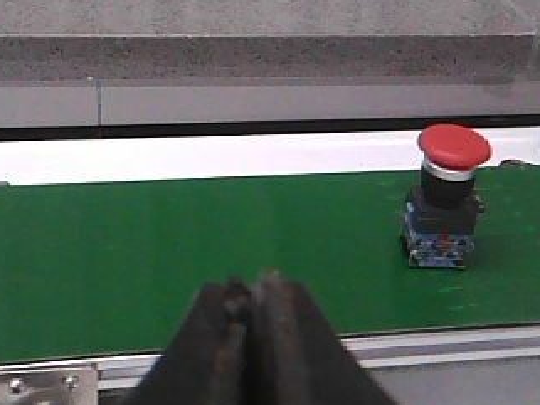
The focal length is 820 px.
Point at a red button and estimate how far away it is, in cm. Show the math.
Location: (455, 147)
Edge pixels: (421, 147), (490, 147)
Apparent size = 490 - 421 = 69 px
Real size ≈ 3.6 cm
Depth = focal length × real size / apparent size = 820 × 3.6 / 69 = 42.8 cm
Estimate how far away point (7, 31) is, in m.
0.64
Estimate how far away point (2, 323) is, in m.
0.41
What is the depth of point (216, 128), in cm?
72.0
